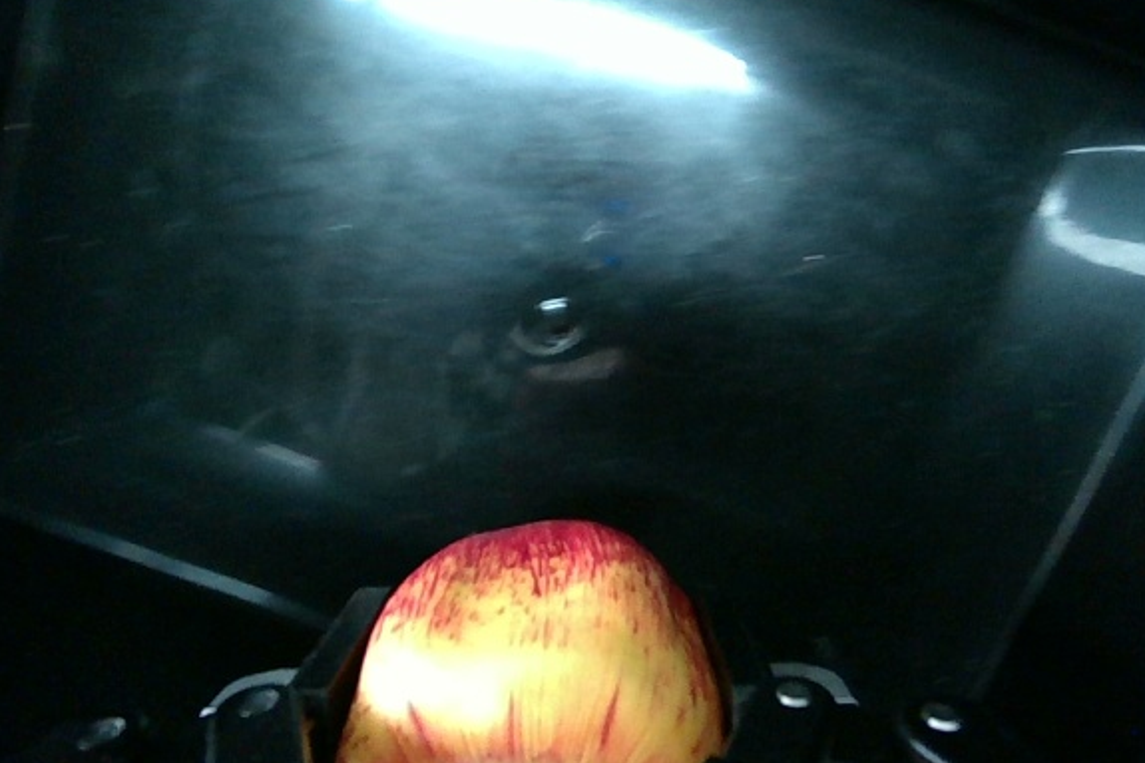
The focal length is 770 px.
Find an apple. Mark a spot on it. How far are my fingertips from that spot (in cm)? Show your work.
Where the fingertips would meet: pixel (547, 621), depth ≈ 16.4 cm
Apple: pixel (538, 668), depth ≈ 11.8 cm
Forward = object depth - fingertip depth = 11.8 - 16.4 = -4.6 cm
Right of the fingertips ≈ 0.2 cm
Down from the fingertips ≈ -1.0 cm
Straight-line distance = √(forward² + right² + down²) = √((-4.6)² + 0.2² + (-1.0)²) = 4.7 cm
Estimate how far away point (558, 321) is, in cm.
20.2
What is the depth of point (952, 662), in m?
0.216
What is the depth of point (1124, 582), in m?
0.189
